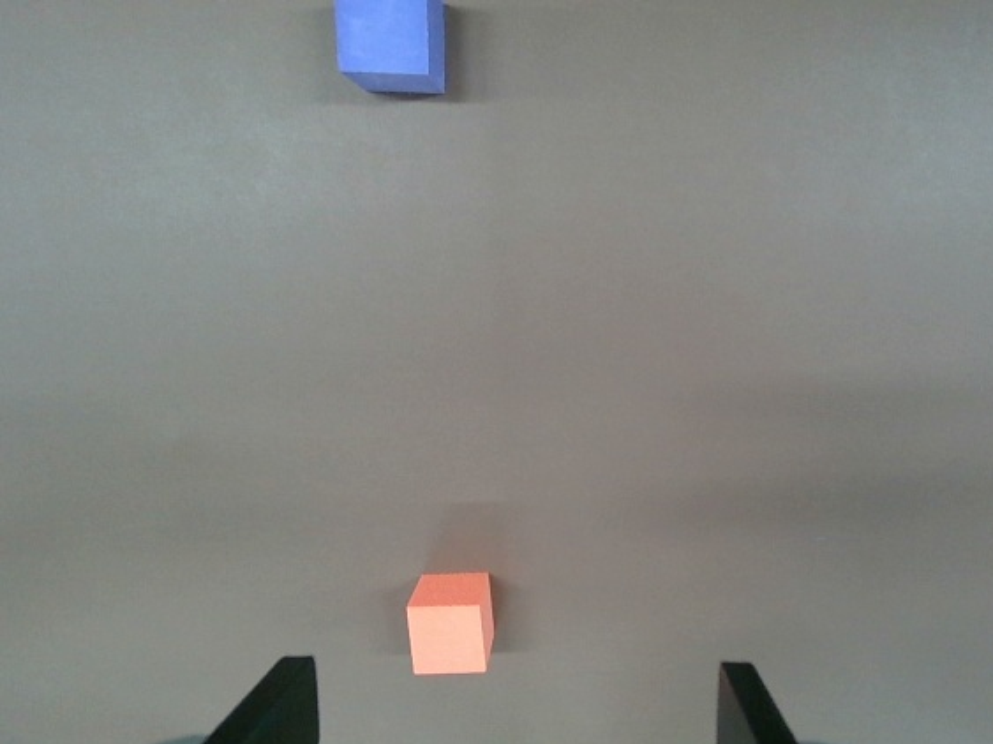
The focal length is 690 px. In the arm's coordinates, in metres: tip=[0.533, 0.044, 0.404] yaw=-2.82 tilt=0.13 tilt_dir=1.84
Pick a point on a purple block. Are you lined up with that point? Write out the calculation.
Purple block: at (390, 44)
Spot straight below the gripper: (553, 379)
Error right in the picture ≈ -0.102 m
Error up in the picture ≈ 0.234 m
Picture right, in the arm's axes = (cos(yaw), sin(yaw)) = (cos(-2.82), sin(-2.82)) = (-0.949, -0.316)
Picture up, in the arm's axes = (-sin(yaw), cos(yaw)) = (0.316, -0.949)
Move = error right · picture right + error up · picture up = -0.102 · (-0.949, -0.316) + 0.234 · (0.316, -0.949) = (0.171, -0.190) m
Target = tip + move = (0.533, 0.044) + (0.171, -0.190) = (0.704, -0.146) m
Distance to move = √(0.171² + (-0.190)²) = 0.256 m
Lined up (within 0.02 m)? 0.256 ≥ 0.02, so no
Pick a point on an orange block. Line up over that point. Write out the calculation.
Orange block: at (450, 623)
Spot straight below the gripper: (553, 379)
Error right in the picture ≈ -0.086 m
Error up in the picture ≈ -0.191 m
Picture right, in the arm's axes = (cos(yaw), sin(yaw)) = (cos(-2.82), sin(-2.82)) = (-0.949, -0.316)
Picture up, in the arm's axes = (-sin(yaw), cos(yaw)) = (0.316, -0.949)
Move = error right · picture right + error up · picture up = -0.086 · (-0.949, -0.316) + (-0.191) · (0.316, -0.949) = (0.021, 0.208) m
Target = tip + move = (0.533, 0.044) + (0.021, 0.208) = (0.554, 0.252) m
Distance to move = √(0.021² + 0.208²) = 0.209 m
Lined up to begin with (within 0.02 m)? 0.209 ≥ 0.02, so no
